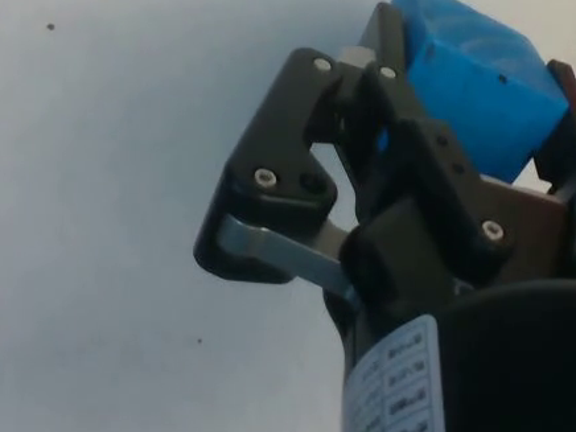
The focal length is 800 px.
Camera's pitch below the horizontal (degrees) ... 55
